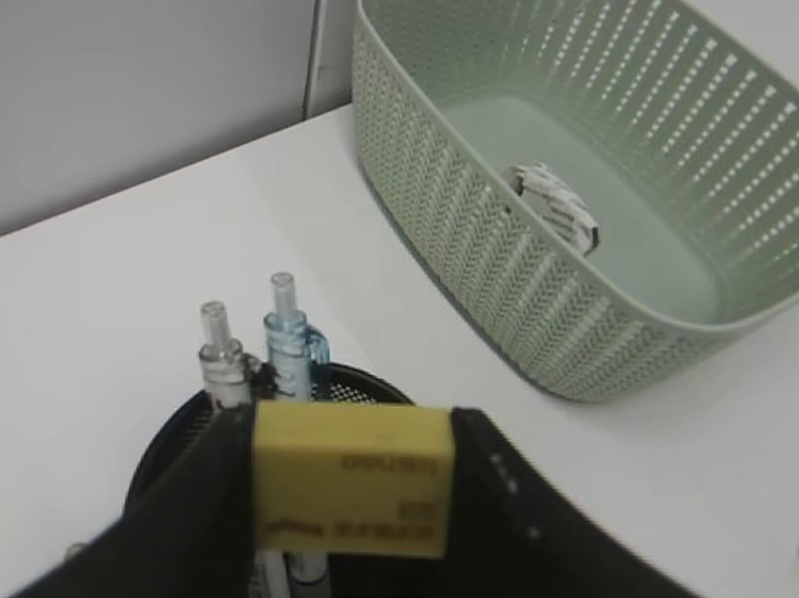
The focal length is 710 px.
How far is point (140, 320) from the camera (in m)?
0.30
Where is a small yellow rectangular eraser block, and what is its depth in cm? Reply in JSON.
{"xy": [352, 476], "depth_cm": 10.5}
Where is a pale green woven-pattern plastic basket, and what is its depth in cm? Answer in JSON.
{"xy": [558, 44], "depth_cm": 37.8}
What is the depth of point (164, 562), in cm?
7.5
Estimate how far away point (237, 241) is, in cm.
33.1
